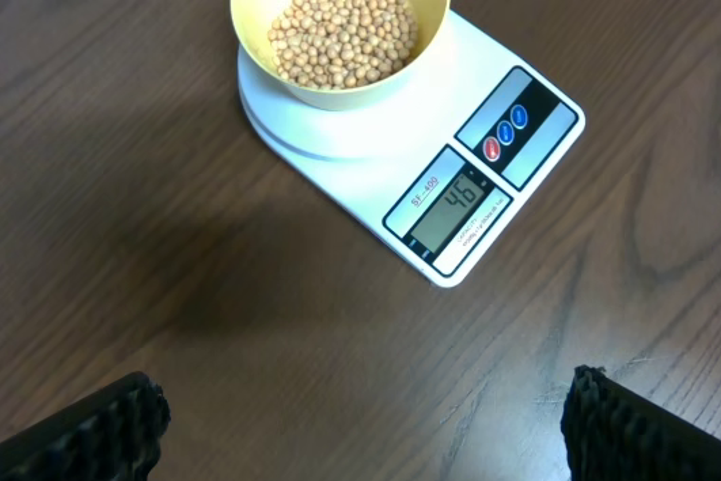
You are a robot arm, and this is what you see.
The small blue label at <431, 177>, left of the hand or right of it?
right
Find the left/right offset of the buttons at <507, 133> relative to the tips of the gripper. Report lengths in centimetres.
9.1 centimetres to the right
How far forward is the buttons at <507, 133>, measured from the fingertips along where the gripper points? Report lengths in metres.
~0.216 metres
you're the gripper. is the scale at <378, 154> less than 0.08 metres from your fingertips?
no
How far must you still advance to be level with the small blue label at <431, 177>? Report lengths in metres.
~0.198 metres
